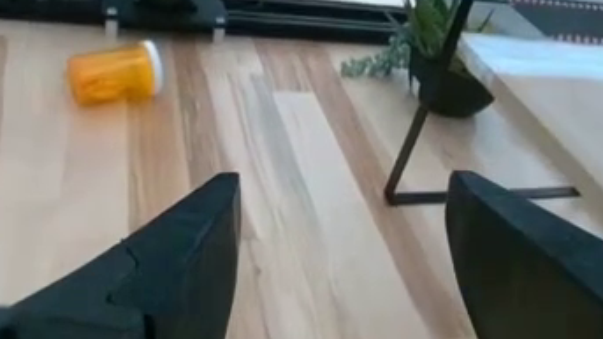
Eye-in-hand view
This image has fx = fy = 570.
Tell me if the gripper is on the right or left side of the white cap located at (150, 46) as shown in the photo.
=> right
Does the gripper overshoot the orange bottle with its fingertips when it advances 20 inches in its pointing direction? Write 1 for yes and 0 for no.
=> 1
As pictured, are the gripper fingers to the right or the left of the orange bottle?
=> right
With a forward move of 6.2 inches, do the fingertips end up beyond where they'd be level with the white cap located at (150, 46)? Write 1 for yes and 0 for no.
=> 0
